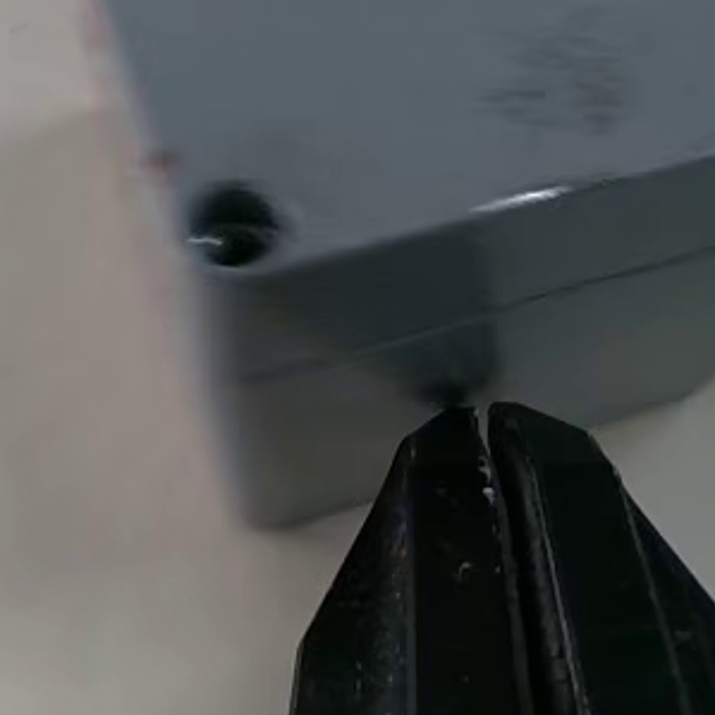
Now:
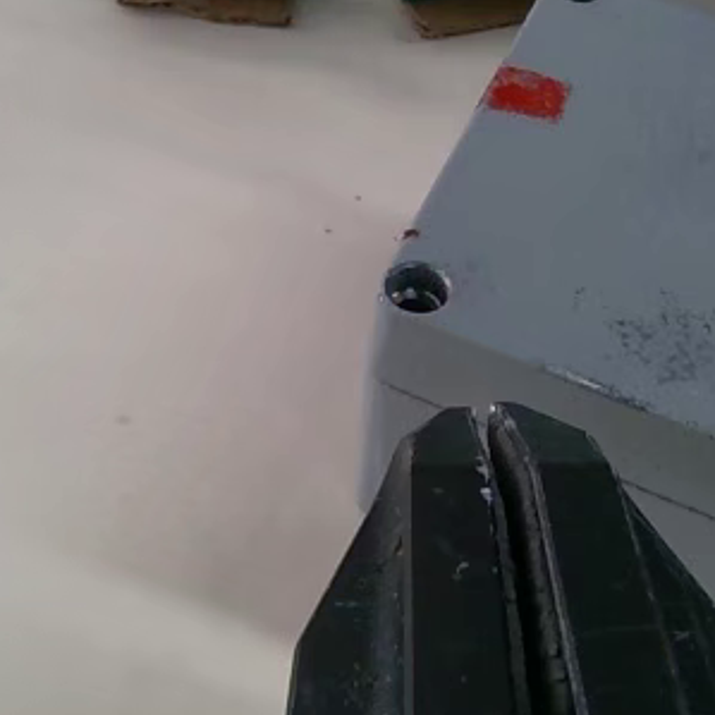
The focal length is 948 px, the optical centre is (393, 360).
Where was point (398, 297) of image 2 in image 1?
moved
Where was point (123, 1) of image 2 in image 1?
out of view
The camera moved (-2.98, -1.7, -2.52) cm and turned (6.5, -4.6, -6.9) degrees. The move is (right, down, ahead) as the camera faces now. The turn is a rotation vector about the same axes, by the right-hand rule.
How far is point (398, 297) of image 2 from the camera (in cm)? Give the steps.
Match in image 1: it moved, so can't triangulate
Depth by eye ≈ 11.4 cm
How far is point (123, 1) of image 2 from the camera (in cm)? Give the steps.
Match in image 1: out of view, so can't triangulate
Depth by eye ≈ 22.6 cm
